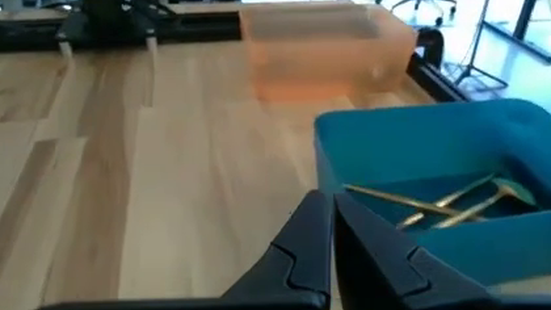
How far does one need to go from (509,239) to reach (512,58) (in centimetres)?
295.5

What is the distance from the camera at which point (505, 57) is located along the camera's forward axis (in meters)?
2.73

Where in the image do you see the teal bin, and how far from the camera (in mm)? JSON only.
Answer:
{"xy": [488, 183], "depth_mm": 335}

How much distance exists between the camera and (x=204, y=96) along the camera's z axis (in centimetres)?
46.8

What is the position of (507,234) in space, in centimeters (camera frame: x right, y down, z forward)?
(12.7, 4.4, 22.7)

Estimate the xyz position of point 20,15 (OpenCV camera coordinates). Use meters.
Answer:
(-0.380, -0.209, 0.643)

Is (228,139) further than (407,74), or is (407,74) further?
(407,74)

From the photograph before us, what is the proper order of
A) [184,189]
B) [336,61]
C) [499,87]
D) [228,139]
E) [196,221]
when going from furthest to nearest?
[499,87], [336,61], [228,139], [184,189], [196,221]

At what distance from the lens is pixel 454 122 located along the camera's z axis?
33.1 centimetres

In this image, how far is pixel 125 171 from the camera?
1.180 feet

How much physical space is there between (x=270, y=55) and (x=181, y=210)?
190 mm

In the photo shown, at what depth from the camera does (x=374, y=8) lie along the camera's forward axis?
0.55 m

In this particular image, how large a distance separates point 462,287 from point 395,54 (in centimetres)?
42.5

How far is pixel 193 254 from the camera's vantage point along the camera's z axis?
11.36 inches

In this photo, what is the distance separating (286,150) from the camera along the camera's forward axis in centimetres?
38.6

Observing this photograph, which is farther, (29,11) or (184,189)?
(29,11)

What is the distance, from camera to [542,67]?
259.6 centimetres

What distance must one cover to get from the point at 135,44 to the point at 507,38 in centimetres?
314.0
